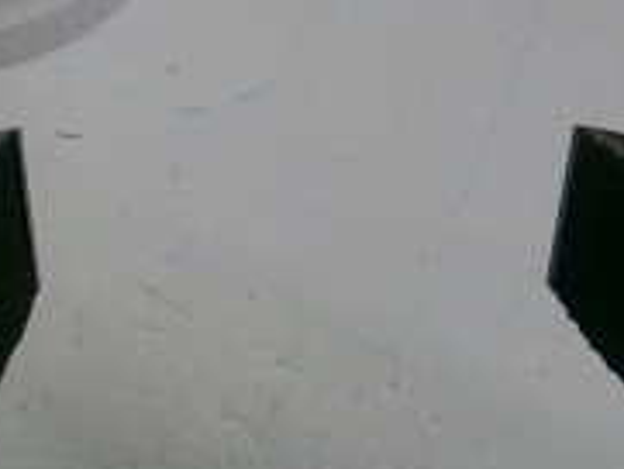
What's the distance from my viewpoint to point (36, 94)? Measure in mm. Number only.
232
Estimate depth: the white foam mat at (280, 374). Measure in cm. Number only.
18.2
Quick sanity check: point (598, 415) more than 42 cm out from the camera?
Nope
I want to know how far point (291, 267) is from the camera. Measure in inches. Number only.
8.0
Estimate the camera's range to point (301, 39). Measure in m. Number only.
0.268
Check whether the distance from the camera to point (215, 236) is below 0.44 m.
Yep
